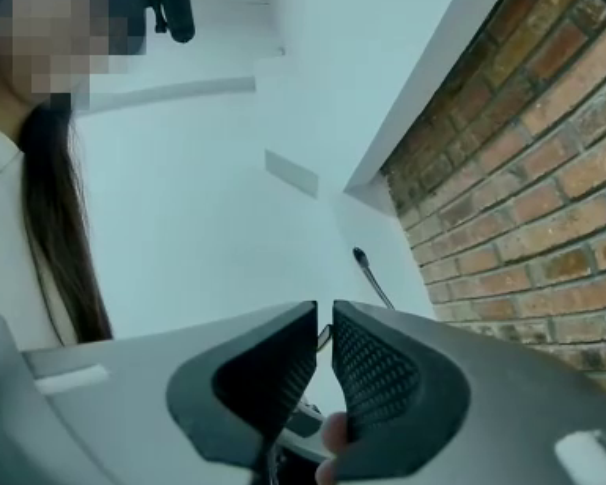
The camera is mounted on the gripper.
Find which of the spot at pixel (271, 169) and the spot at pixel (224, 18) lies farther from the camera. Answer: The spot at pixel (224, 18)
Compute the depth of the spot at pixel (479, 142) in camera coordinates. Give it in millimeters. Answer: 378 millimetres
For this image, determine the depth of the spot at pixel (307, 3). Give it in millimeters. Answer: 633 millimetres
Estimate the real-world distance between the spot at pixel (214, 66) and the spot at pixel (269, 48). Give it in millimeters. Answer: 364 millimetres
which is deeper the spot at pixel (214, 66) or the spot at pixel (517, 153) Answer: The spot at pixel (214, 66)
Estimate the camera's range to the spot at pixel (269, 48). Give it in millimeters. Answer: 1084 millimetres
